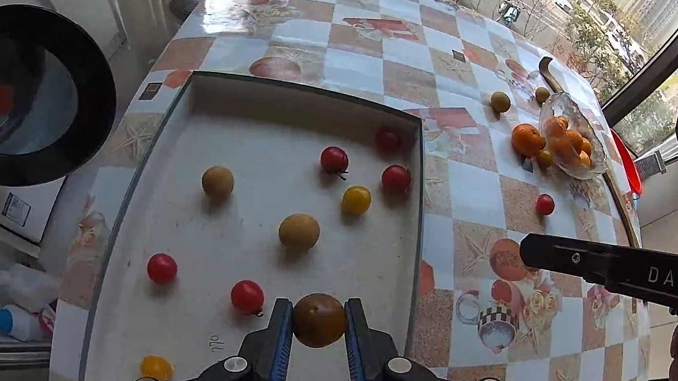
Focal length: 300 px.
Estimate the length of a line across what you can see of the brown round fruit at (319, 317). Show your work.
Real span ≈ 2.2 cm
Edge pixels: (319, 293), (319, 348)
Span in pixels = 348 - 293 = 55 px
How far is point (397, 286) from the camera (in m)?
0.218
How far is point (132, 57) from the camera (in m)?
0.963
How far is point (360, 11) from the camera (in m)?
0.345
